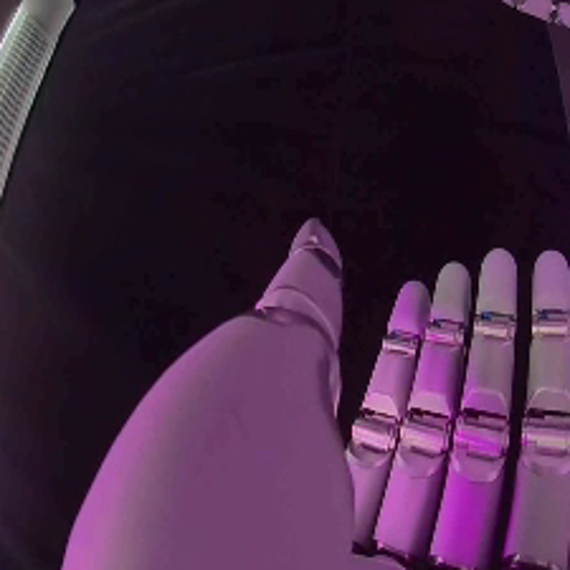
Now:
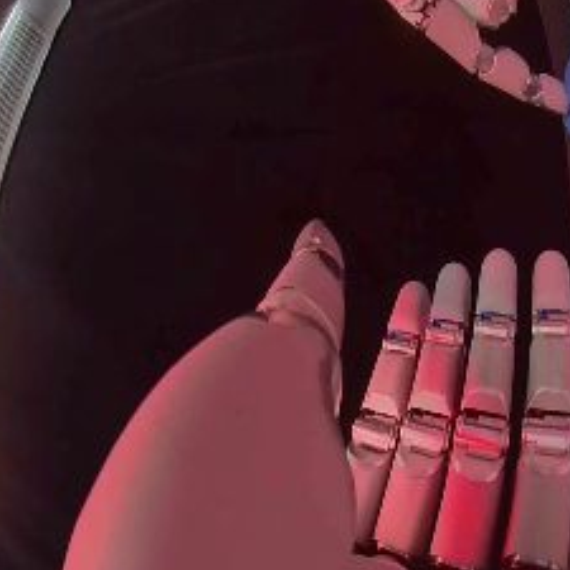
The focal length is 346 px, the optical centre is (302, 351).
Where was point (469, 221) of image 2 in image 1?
[469, 224]
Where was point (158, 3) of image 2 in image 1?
[160, 7]
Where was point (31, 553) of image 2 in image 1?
[31, 553]
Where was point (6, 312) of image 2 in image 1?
[8, 313]
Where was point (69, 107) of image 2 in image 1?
[71, 110]
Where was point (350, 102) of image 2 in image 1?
[350, 105]
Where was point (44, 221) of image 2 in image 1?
[46, 223]
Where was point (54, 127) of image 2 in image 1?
[56, 130]
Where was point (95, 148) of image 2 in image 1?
[96, 150]
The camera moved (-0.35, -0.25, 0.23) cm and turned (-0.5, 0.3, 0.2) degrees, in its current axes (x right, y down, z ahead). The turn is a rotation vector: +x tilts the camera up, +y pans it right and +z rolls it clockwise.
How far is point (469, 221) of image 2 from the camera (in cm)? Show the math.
Same point in image 1: (469, 224)
Lens distortion: too large to triangulate
Depth ~ 58.9 cm
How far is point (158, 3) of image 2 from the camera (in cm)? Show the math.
Same point in image 1: (160, 7)
Lens distortion: too large to triangulate
Depth ~ 84.5 cm
